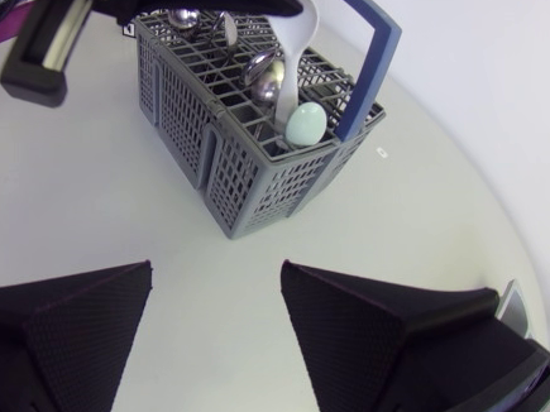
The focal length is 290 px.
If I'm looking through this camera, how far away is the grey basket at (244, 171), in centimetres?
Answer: Approximately 19.4 centimetres.
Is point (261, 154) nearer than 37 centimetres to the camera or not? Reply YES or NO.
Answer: YES
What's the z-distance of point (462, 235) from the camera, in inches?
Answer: 15.1 inches or so.
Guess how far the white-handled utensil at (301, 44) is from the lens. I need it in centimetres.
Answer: Close to 13.3 centimetres.
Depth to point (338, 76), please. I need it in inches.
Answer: Estimated at 10.0 inches.
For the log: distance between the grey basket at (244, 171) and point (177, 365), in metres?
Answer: Roughly 0.159 metres in a straight line.
